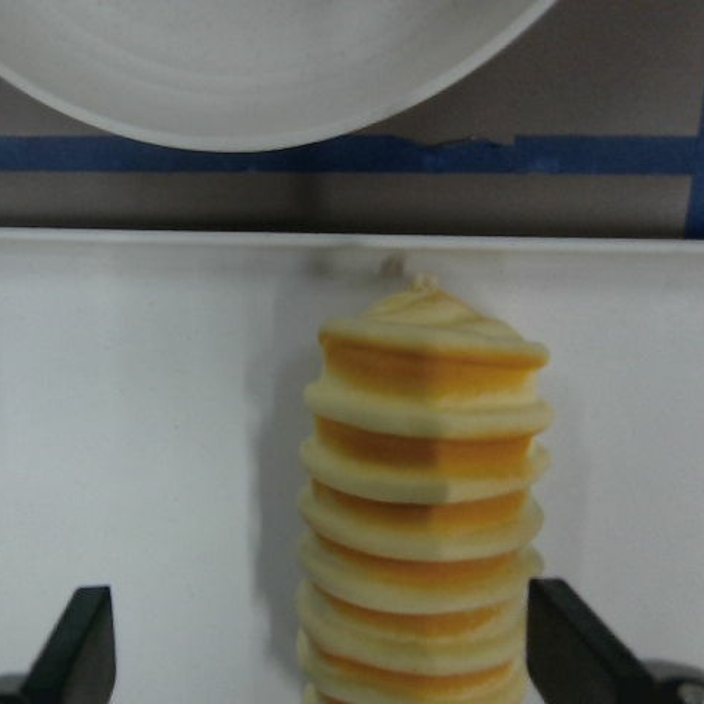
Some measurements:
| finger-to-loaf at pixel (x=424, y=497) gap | 35 millimeters |
